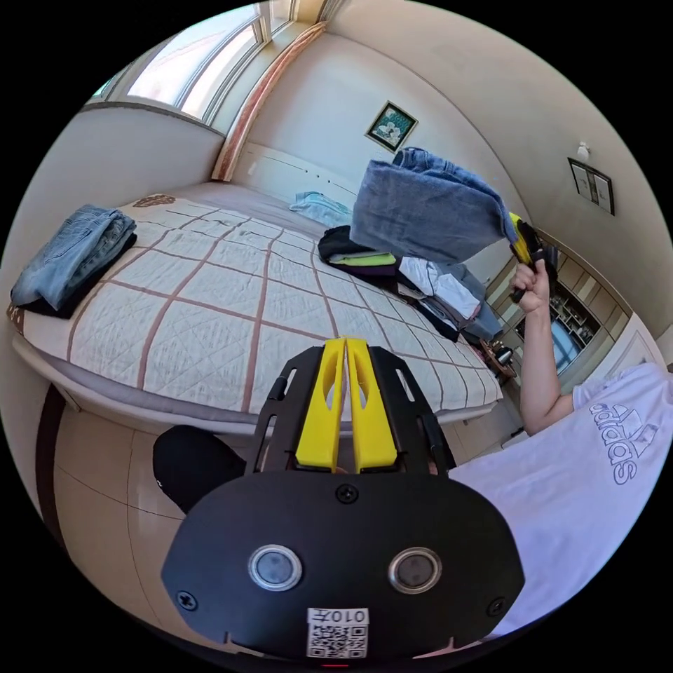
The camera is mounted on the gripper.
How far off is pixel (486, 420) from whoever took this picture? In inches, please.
around 73.5 in

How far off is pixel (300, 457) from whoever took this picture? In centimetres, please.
around 6.2 cm

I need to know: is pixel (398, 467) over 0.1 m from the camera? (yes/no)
no

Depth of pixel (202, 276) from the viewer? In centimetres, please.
around 39.2 cm

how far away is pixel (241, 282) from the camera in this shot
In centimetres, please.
around 45.0 cm

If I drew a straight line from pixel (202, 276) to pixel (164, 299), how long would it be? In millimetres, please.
around 131 mm

